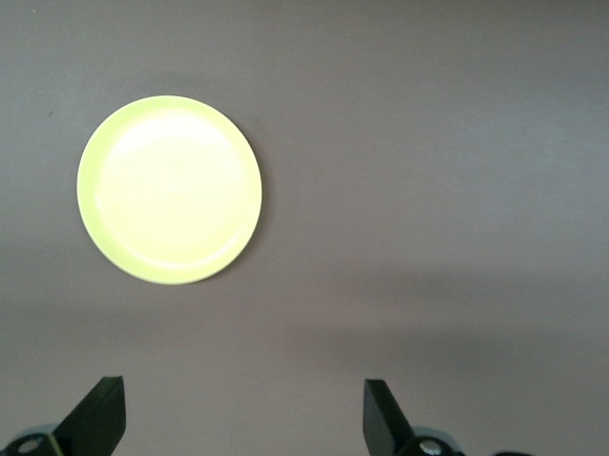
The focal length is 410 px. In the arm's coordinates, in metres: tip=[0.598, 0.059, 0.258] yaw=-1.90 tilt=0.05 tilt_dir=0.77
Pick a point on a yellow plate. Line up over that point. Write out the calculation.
Yellow plate: at (169, 189)
Going straight down, the gripper lands at: (274, 276)
Gap right in the image ~ -0.105 m
Gap up in the image ~ 0.091 m
Image right, in the arm's axes = (cos(yaw), sin(yaw)) = (cos(-1.90), sin(-1.90)) = (-0.323, -0.946)
Image up, in the arm's axes = (-sin(yaw), cos(yaw)) = (0.946, -0.323)
Move = gap right * image right + gap up * image up = -0.105 * (-0.323, -0.946) + 0.091 * (0.946, -0.323) = (0.120, 0.070) m
Goal = tip + move = (0.598, 0.059) + (0.120, 0.070) = (0.718, 0.129) m
Length of the move = sqrt(0.120**2 + 0.070**2) = 0.139 m
Lined up to begin with (within 0.02 m)? 0.139 >= 0.02, so no
